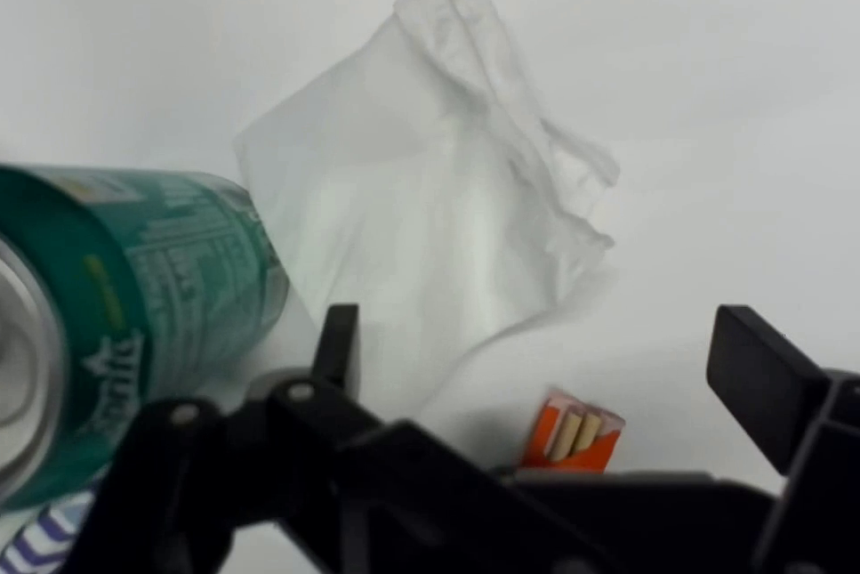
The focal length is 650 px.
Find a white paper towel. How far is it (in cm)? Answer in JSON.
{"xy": [424, 188], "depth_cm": 18.8}
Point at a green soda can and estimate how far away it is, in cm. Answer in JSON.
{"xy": [56, 290], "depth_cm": 10.3}
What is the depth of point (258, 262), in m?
0.184
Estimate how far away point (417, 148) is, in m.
0.188
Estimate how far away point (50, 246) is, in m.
0.105
